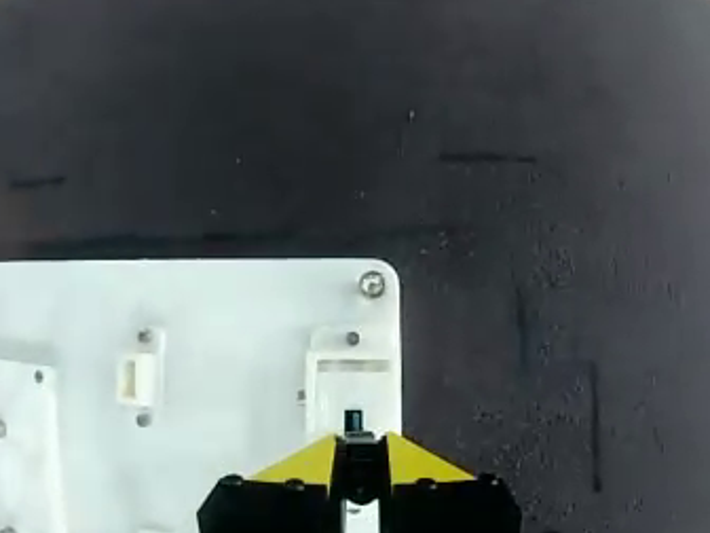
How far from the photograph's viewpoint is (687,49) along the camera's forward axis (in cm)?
20.7

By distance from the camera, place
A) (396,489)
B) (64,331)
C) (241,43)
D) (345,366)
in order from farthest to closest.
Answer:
(241,43) → (64,331) → (345,366) → (396,489)

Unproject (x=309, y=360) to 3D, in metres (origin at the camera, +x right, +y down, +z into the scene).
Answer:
(-0.014, 0.029, 0.135)

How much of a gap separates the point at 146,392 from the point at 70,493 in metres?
0.066

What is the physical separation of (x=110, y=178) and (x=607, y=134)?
0.772 ft

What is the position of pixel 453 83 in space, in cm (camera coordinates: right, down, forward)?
(4.4, -8.5, 19.2)

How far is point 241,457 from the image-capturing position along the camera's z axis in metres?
0.146

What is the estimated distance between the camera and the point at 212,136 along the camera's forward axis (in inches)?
7.26

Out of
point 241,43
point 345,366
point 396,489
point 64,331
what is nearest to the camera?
point 396,489

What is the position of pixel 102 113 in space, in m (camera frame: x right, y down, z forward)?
(-0.127, -0.077, 0.189)

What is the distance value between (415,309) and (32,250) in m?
0.177

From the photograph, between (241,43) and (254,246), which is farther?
(241,43)

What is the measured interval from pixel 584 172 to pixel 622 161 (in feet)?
0.083

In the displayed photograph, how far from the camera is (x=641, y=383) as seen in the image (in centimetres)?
16.0

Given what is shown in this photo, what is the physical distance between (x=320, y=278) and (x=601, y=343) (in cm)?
11.8

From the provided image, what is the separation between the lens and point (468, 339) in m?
0.165

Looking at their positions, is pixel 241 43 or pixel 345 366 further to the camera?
pixel 241 43

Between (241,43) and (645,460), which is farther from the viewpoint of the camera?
(241,43)

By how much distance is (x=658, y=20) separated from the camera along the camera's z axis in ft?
0.694

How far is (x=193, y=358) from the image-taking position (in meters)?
0.154

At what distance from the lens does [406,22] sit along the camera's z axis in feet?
0.659

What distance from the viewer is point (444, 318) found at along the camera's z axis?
0.546ft

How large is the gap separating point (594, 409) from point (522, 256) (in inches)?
2.78
